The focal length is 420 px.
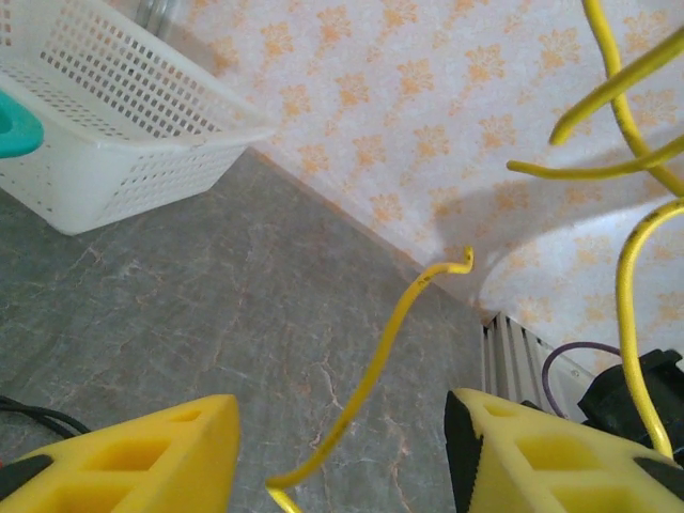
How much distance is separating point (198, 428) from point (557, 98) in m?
0.635

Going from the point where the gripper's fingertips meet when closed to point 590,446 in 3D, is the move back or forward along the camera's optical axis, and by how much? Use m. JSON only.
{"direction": "back", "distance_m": 0.028}

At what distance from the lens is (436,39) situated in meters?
0.580

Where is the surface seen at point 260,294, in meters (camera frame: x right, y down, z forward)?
(-0.070, 0.034, 0.386)

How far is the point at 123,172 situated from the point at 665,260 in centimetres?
68.2

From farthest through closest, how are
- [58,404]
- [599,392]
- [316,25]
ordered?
[316,25], [599,392], [58,404]

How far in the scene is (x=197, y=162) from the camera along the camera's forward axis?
1.209 ft

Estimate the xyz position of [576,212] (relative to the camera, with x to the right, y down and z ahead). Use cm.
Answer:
(34.4, -6.5, 59.9)

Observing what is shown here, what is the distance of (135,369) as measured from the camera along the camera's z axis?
26.0 cm

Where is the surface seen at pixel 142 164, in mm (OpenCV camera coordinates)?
(-132, -64, 284)

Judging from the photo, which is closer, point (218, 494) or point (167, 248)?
point (218, 494)

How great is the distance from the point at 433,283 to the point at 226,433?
0.569 meters

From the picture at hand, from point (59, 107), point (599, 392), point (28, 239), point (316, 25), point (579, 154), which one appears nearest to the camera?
point (28, 239)

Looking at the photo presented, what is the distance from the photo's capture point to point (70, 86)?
0.484 meters

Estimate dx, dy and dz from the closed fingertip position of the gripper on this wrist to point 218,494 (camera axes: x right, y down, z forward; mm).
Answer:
(-24, 11, -13)

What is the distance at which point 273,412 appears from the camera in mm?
290

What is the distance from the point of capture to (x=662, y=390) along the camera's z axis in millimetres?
310

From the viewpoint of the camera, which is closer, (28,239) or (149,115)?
(28,239)

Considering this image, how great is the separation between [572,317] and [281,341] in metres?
0.506

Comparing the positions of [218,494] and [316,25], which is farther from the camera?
[316,25]

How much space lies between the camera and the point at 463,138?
61.1cm

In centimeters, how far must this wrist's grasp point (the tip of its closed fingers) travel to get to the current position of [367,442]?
24.3

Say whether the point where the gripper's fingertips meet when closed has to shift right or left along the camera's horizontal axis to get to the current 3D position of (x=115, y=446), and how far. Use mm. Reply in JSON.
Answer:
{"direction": "left", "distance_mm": 39}

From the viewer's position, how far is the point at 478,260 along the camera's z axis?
0.660 meters

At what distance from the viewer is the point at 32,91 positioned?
0.441 m

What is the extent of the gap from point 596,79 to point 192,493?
0.657m
